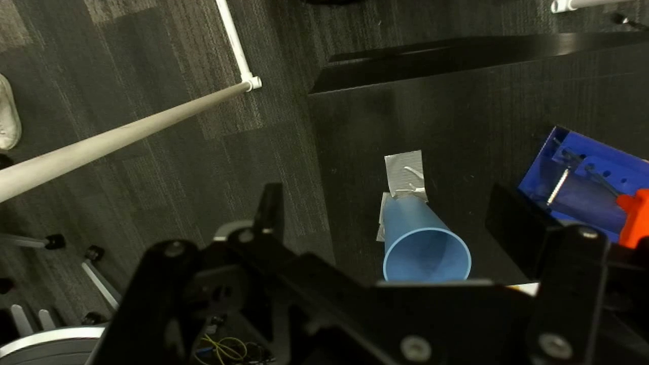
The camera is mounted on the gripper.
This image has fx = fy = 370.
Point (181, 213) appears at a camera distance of one hundred eighty-two centimetres.
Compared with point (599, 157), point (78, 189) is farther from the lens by one hundred thirty-seven centimetres.
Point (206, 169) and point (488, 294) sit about one hundred seventy-seven centimetres from each other.
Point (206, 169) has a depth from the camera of one hundred seventy-five centimetres.
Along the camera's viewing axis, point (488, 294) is nine centimetres out.
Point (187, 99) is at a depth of one hundred sixty-four centimetres.
